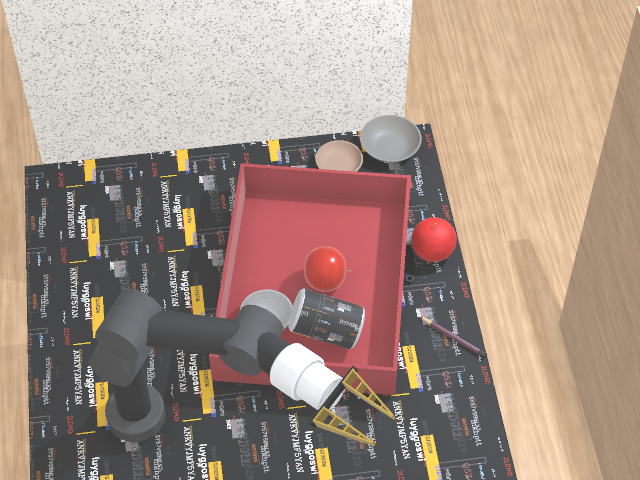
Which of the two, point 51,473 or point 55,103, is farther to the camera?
point 55,103

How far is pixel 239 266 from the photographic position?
2.437 metres

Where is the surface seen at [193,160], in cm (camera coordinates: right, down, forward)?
(-23.2, -14.6, 258.2)

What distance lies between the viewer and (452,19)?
3.894m

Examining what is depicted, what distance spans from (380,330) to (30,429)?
0.594 m

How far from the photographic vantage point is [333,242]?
97.13 inches

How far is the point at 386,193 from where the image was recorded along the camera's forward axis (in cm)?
250.1

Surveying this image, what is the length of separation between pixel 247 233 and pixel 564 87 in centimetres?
153.5

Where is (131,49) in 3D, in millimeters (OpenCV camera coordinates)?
(-367, -371, 2742)

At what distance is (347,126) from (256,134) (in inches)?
7.71

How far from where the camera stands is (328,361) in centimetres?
232.2

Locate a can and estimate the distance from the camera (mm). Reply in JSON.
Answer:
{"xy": [326, 318], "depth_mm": 2274}

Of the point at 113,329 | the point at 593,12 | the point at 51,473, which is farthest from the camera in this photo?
the point at 593,12

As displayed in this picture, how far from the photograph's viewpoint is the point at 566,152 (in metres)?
3.609

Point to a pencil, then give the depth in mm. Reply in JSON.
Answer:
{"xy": [455, 338], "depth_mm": 2342}

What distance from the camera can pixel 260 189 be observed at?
2.525m

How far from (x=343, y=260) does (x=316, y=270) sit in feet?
0.172

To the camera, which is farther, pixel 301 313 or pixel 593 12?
pixel 593 12

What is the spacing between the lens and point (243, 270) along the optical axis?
2.432 meters
